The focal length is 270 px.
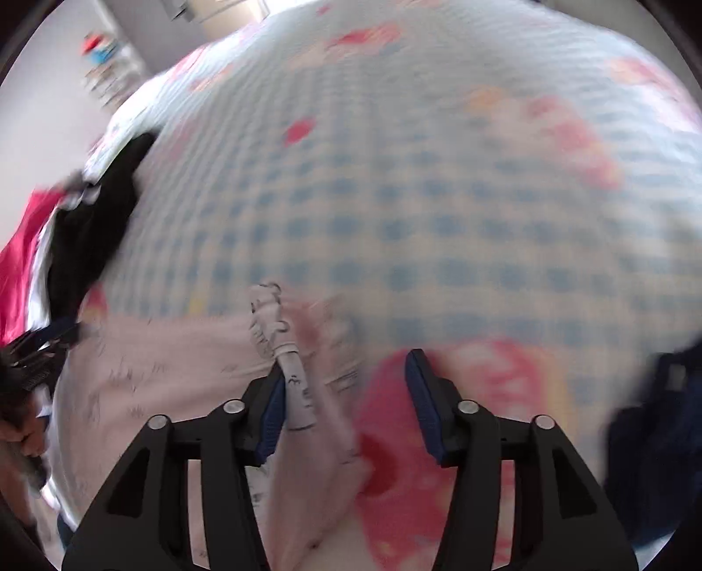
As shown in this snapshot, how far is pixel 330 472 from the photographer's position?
103 millimetres

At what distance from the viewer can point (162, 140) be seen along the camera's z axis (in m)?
0.343

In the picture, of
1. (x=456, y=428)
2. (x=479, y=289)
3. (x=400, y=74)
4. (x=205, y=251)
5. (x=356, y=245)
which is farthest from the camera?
(x=400, y=74)

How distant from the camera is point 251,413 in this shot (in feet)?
0.251

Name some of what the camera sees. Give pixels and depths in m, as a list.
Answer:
- checked bedspread [439,211]: 0.155 m
- pink garment [176,365]: 0.143 m

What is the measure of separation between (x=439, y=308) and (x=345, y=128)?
179mm

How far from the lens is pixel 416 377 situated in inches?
3.85

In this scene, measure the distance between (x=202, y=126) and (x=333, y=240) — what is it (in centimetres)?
34.3

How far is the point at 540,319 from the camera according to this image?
0.113 meters

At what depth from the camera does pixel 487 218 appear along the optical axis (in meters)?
0.145

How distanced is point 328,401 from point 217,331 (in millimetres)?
79

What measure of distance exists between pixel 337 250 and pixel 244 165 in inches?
5.82

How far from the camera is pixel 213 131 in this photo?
0.970ft

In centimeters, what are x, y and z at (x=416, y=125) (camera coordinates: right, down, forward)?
(5.8, -13.7, 19.7)

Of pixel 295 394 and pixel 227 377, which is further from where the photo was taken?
pixel 227 377

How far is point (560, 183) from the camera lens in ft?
0.466

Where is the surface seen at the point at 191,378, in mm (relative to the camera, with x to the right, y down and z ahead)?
(-94, 56, 135)
